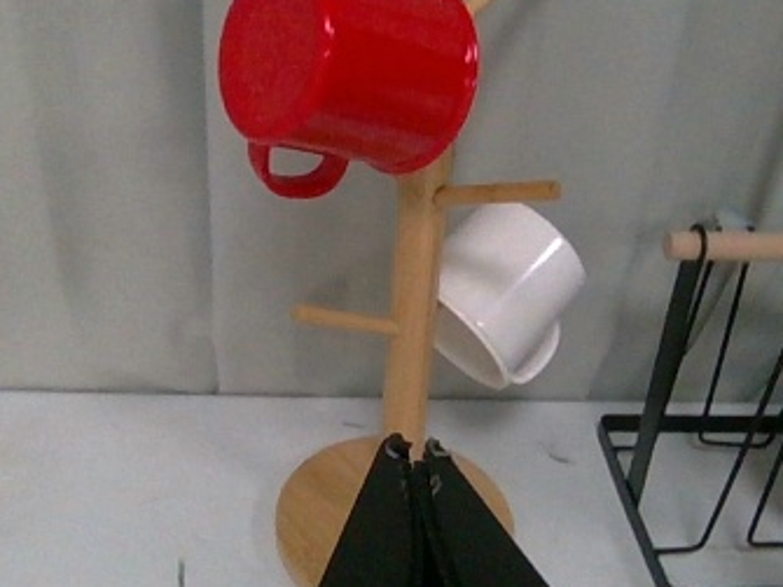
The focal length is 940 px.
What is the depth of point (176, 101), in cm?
46.3
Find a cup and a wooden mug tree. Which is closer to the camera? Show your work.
Cup: at (347, 66), depth ≈ 30.8 cm
Wooden mug tree: at (316, 499), depth ≈ 50.4 cm
Depths: 30.8 < 50.4
Closer: cup
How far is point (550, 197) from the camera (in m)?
0.34
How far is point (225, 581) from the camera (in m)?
0.47
